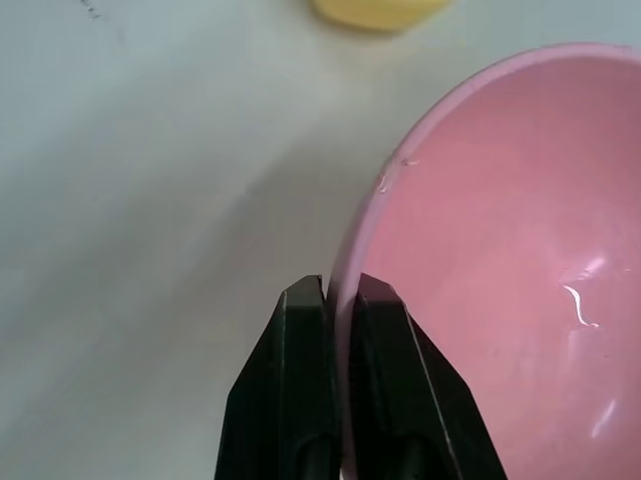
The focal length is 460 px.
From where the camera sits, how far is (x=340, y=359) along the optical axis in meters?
0.076

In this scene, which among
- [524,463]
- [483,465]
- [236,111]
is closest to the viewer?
[483,465]

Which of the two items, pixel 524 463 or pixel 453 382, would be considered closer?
pixel 453 382

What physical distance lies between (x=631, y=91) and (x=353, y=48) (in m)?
0.124

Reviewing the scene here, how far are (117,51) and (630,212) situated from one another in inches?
7.28

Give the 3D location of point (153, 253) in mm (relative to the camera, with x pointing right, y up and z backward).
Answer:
(-60, -5, -162)

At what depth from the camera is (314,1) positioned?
0.193 meters

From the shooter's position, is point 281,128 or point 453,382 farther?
point 281,128

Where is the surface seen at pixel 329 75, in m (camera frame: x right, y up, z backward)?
(0.004, 0.070, -0.195)

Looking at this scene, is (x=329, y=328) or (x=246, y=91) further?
(x=246, y=91)

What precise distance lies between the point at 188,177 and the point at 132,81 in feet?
0.138

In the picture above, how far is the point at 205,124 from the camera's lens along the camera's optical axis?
17.7 cm

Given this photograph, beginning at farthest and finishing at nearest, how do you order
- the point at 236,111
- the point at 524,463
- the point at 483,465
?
the point at 236,111
the point at 524,463
the point at 483,465

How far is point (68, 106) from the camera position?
0.534 feet

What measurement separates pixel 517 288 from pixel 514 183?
34mm

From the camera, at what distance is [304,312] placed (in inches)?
2.83

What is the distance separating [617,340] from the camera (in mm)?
149

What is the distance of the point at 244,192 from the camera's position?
0.176m

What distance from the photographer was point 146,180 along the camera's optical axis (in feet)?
0.547

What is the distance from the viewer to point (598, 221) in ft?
0.463

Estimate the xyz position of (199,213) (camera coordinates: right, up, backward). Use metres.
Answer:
(-0.045, 0.010, -0.170)

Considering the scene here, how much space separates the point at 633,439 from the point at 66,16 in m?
0.245

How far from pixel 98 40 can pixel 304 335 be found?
15.7 centimetres
